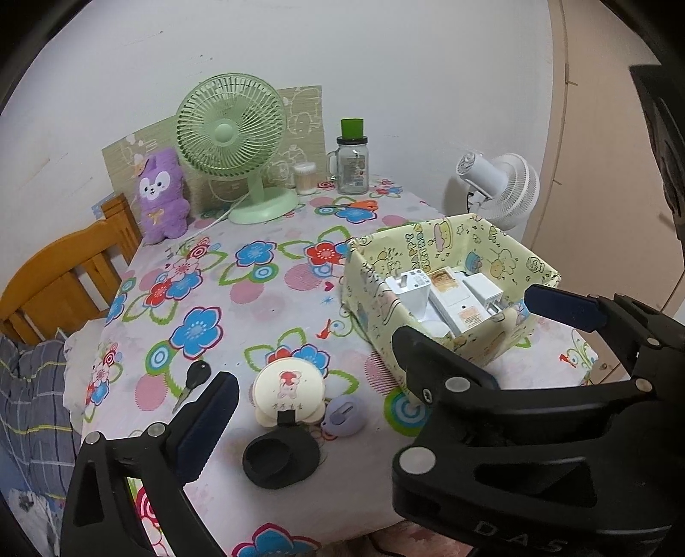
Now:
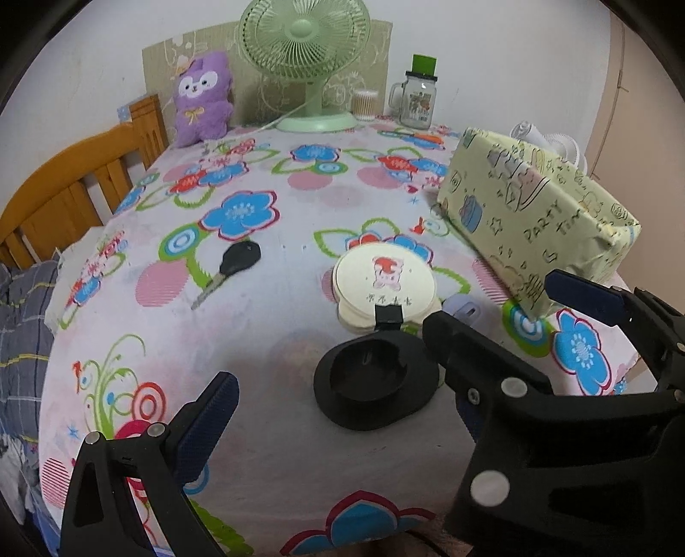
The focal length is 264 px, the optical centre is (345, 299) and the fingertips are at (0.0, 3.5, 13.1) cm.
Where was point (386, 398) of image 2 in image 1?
[280, 472]
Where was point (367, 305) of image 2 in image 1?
[272, 411]
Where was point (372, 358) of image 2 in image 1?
[273, 447]
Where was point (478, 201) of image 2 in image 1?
[364, 308]
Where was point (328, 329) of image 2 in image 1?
[251, 428]
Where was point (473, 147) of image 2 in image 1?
[352, 263]
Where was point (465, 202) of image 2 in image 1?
[358, 307]
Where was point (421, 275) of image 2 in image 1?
[313, 384]
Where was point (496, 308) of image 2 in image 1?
[379, 399]
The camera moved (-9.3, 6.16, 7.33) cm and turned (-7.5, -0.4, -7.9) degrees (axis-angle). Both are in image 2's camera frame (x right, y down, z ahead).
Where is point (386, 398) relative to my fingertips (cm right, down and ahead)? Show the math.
In image 1: (280, 472)
Lens distortion: too large to triangulate
Depth by eye ≈ 12.8 cm
Right of the camera ≈ 2.1 cm
Down from the camera ≈ 5.1 cm
From the fingertips = (right, down, depth) - fingertips = (2.1, 5.1, 12.8) - (0.0, 3.5, 13.1) = (2.1, 1.6, -0.3) cm
Between the fingers? maybe
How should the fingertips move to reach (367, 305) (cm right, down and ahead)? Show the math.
In image 1: (272, 411)
Lens distortion: too large to triangulate
Depth by eye ≈ 16.6 cm
Right of the camera = (x - centre x) * depth / focal length = (367 - 345) * 16.6 / 264 = 1.4 cm
Down from the camera = (y - centre y) * depth / focal length = (305 - 299) * 16.6 / 264 = 0.4 cm
From the fingertips = (right, down, depth) - fingertips = (1.4, 0.4, 16.6) - (0.0, 3.5, 13.1) = (1.4, -3.1, 3.5) cm
Between the fingers? no
